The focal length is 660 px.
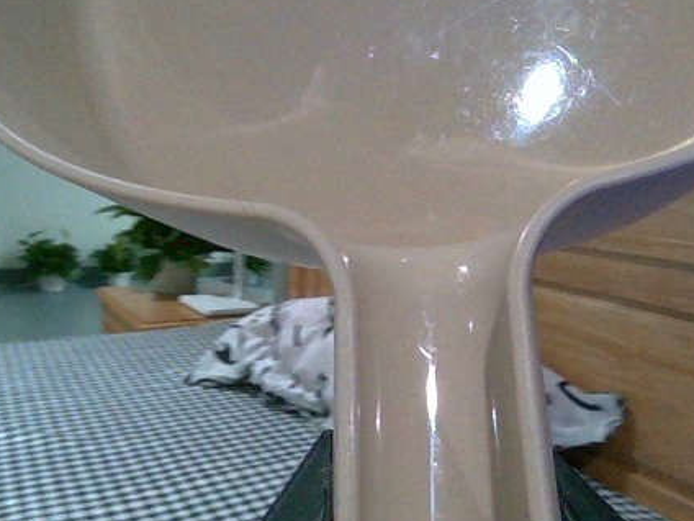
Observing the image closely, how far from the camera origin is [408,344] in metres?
0.10

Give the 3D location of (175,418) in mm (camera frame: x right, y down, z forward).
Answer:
(-265, 245, 1006)

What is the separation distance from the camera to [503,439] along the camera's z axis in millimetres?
84

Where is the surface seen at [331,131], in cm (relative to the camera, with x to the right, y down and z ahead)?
(-0.4, -3.3, 17.4)

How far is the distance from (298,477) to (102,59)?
0.481ft

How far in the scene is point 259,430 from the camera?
973 mm

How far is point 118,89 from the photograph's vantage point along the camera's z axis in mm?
188

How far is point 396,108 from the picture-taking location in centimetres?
17.1

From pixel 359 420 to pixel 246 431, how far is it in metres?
0.92

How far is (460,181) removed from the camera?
0.16m

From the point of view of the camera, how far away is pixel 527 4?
0.560 ft

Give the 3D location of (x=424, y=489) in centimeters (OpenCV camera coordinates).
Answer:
(1.1, 3.1, 8.7)

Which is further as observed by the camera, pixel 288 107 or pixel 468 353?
pixel 288 107

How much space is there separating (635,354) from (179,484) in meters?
0.61

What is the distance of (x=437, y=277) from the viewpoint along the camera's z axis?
10.6 cm

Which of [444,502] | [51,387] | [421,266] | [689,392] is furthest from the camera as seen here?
[51,387]

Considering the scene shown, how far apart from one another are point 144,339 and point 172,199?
55.96 inches

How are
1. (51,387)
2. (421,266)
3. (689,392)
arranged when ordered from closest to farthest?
1. (421,266)
2. (689,392)
3. (51,387)

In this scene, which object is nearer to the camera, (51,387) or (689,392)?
(689,392)

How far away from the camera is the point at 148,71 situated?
19.0 centimetres

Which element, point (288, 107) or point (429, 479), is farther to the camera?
point (288, 107)

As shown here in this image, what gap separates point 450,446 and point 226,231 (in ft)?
0.17

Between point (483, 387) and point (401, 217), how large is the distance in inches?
2.76
